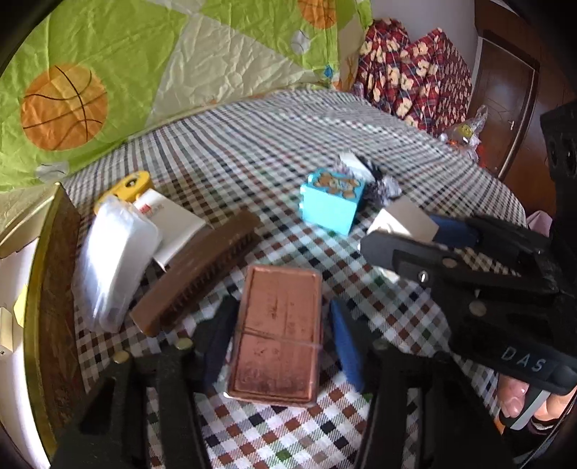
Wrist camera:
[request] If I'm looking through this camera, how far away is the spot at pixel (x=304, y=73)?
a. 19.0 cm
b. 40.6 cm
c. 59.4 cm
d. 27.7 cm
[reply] b.
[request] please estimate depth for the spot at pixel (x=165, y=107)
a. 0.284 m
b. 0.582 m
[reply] a.
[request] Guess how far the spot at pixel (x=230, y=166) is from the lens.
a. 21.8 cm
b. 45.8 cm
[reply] a.
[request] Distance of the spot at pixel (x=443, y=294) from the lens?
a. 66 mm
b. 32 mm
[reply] a.
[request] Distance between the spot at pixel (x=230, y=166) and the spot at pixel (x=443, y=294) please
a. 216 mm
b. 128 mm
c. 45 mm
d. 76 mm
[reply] a.
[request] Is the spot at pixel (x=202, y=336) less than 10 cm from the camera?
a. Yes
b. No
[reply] a.
